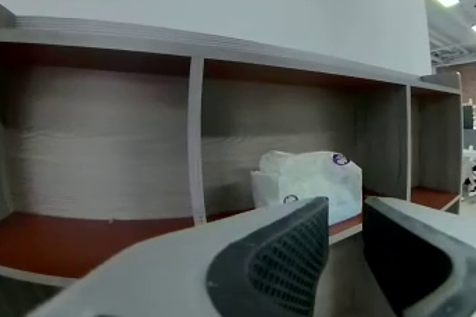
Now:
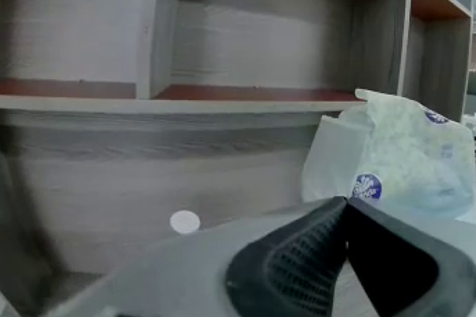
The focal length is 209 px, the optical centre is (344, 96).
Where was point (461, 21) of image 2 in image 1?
[451, 100]
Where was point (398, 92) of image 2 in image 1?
[407, 193]
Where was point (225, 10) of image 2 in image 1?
[244, 139]
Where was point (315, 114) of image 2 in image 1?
hidden
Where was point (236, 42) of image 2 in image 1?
[258, 167]
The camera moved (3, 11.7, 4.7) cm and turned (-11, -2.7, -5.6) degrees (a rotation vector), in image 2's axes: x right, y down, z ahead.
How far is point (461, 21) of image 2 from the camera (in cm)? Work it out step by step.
Same point in image 1: (451, 100)
Lens distortion: too large to triangulate
Depth by eye ≈ 45.2 cm
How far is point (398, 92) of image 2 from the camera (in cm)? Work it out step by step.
Same point in image 1: (407, 193)
Lens distortion: too large to triangulate
Depth by eye ≈ 30.8 cm
